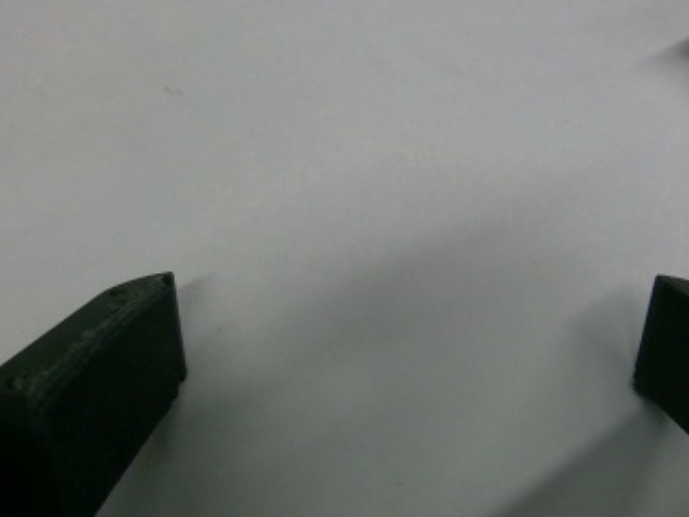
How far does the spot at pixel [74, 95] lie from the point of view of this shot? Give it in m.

0.137

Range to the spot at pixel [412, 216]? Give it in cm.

11.3

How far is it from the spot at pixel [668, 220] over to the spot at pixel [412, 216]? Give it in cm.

6.2

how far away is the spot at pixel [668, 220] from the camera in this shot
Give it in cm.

10.8

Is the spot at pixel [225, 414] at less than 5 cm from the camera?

No.

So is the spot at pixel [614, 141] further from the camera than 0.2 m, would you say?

No.

